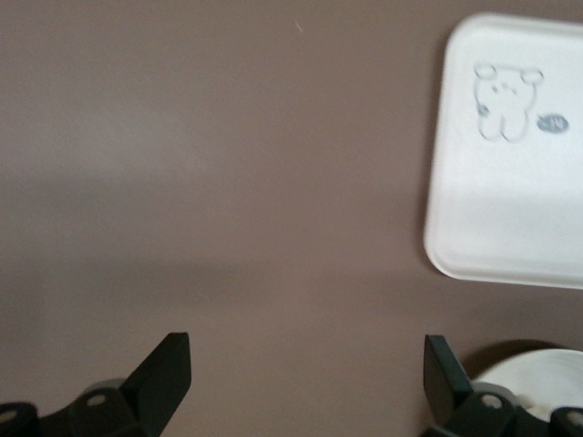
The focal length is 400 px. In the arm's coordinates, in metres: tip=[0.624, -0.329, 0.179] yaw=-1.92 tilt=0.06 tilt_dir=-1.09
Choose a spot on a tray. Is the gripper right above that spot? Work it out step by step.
Tray: at (554, 152)
Where the gripper would land: (311, 270)
Gap right in the picture ≈ 0.212 m
Gap up in the picture ≈ 0.099 m
Picture right, in the arm's axes = (cos(yaw), sin(yaw)) = (cos(-1.92), sin(-1.92)) = (-0.342, -0.940)
Picture up, in the arm's axes = (-sin(yaw), cos(yaw)) = (0.940, -0.342)
Move = gap right · picture right + gap up · picture up = 0.212 · (-0.342, -0.940) + 0.099 · (0.940, -0.342) = (0.021, -0.233) m
Target = tip + move = (0.624, -0.329) + (0.021, -0.233) = (0.645, -0.562) m
Length of the move = √(0.021² + (-0.233)²) = 0.234 m
Lined up (within 0.02 m)? 0.234 ≥ 0.02, so no
